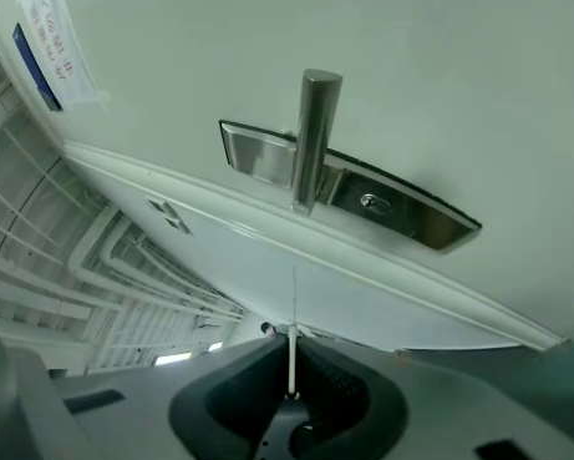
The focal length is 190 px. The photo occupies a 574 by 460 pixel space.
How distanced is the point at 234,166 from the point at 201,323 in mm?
3794

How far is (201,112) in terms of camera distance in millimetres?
200

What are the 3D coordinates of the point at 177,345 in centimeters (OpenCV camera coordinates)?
(-184.0, 187.0, 254.2)

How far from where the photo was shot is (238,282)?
118.1 cm

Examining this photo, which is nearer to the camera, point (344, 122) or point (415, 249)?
point (344, 122)

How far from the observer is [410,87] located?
0.10 m

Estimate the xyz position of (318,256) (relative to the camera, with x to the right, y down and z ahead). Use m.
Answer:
(0.058, 0.049, 0.346)

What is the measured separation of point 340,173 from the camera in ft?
0.60

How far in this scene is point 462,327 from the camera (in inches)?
14.91

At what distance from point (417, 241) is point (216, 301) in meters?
3.47

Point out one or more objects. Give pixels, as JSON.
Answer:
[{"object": "key", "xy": [274, 444]}]

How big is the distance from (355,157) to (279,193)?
125 millimetres

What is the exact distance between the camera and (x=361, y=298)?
50.4cm

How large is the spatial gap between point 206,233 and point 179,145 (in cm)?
36.5

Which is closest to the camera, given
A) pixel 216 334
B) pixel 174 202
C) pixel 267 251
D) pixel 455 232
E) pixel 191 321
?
pixel 455 232

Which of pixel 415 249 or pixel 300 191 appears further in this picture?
pixel 415 249

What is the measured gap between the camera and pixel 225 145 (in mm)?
223

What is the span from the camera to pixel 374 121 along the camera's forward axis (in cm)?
13.9
